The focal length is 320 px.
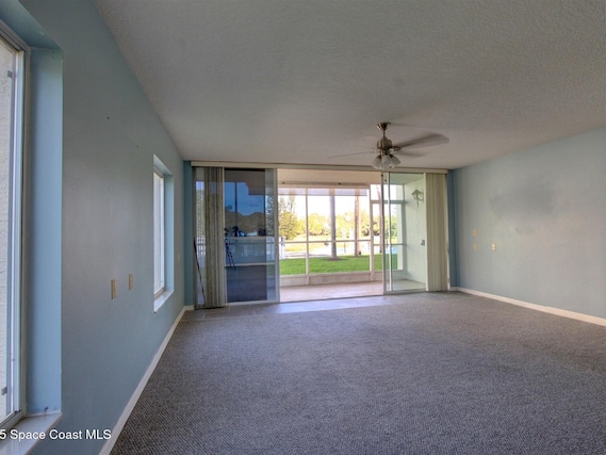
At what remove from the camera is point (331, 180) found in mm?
8271

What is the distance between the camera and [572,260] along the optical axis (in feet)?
14.1

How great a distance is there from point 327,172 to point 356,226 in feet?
10.5

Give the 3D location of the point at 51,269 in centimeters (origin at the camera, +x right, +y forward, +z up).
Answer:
(-101, 132, -17)

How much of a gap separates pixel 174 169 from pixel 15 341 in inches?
135

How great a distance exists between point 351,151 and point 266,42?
3.05 m

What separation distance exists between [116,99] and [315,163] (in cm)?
389

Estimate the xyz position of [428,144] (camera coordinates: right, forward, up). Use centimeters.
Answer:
(143, 365, 94)

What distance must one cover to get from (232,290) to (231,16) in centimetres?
454

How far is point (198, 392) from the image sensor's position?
8.35 ft

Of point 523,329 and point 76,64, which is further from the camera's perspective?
point 523,329

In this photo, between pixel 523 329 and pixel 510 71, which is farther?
pixel 523 329

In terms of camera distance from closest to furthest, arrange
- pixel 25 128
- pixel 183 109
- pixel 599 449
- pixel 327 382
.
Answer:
1. pixel 25 128
2. pixel 599 449
3. pixel 327 382
4. pixel 183 109

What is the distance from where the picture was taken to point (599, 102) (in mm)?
3131

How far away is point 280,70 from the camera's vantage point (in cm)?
246

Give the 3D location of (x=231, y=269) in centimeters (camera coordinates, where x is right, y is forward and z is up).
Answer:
(-124, 565, -72)

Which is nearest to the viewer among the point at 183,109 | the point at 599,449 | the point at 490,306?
the point at 599,449

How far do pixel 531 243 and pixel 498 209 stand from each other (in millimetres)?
822

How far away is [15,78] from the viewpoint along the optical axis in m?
1.29

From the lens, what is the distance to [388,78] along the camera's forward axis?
2587 millimetres

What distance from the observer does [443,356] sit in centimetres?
315

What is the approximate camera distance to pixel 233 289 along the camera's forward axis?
5.68 metres

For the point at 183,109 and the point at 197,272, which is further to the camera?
the point at 197,272
